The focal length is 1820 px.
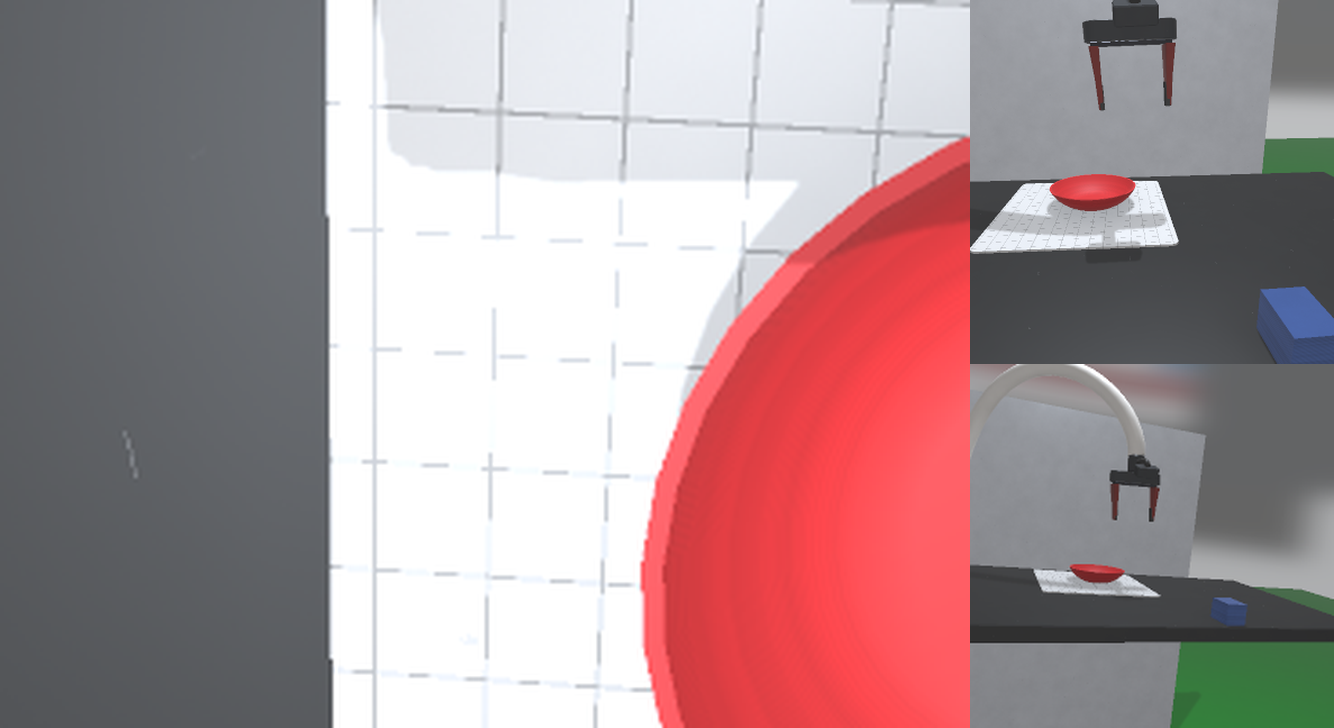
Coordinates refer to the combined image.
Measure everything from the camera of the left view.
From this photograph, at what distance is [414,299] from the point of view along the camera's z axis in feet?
0.890

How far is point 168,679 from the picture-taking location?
0.297 m

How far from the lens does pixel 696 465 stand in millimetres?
244

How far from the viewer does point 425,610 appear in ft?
0.935
